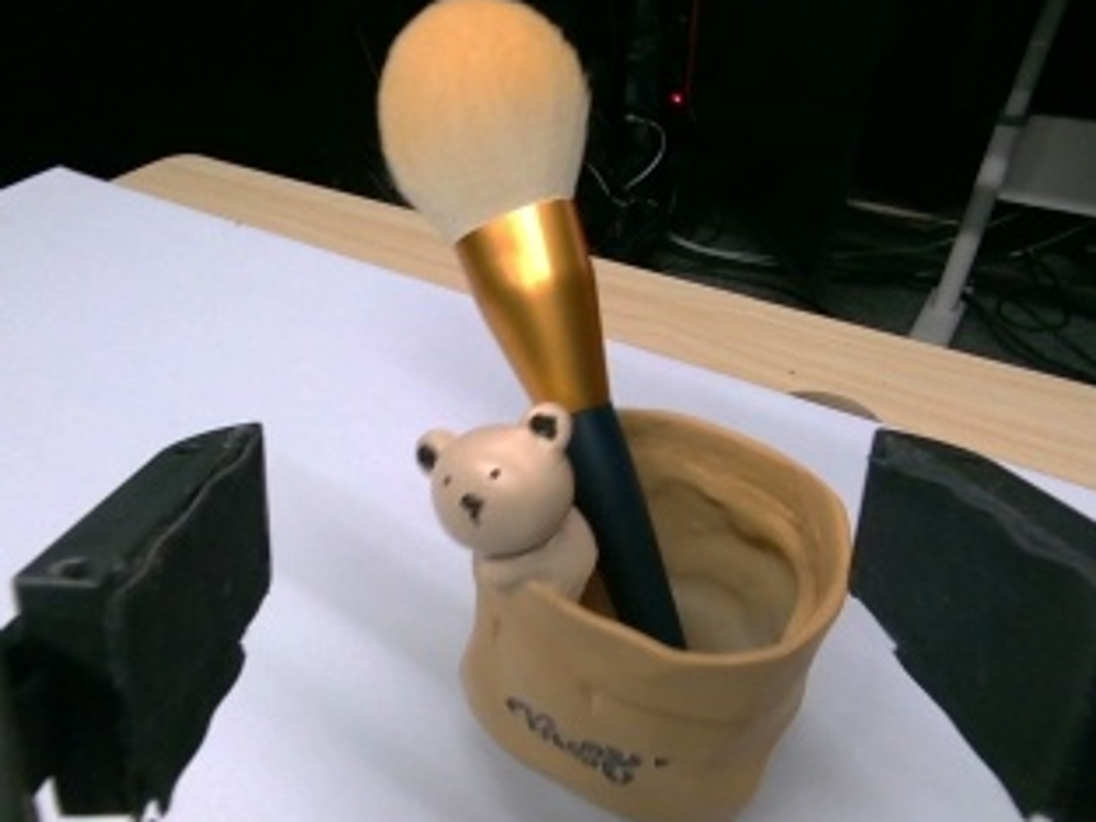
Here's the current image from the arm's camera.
### What's the span of the gold ferrule along its longest direction?
Around 5 centimeters.

### The gold ferrule less wide than 1.4 centimeters?
Nope.

